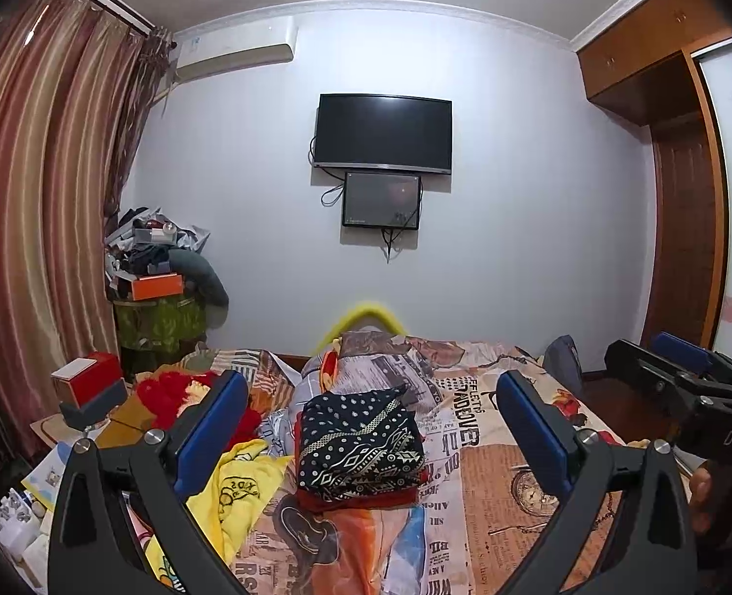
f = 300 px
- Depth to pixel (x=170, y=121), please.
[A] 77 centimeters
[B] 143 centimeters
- [B]
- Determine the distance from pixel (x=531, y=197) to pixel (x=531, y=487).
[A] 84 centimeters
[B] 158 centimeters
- [B]
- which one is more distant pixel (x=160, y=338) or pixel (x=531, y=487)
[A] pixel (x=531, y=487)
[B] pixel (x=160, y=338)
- [B]
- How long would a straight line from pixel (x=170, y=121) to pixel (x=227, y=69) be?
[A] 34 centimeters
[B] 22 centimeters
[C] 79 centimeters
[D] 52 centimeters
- [D]
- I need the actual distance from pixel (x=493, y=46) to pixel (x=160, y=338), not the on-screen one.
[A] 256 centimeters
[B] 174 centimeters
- [A]
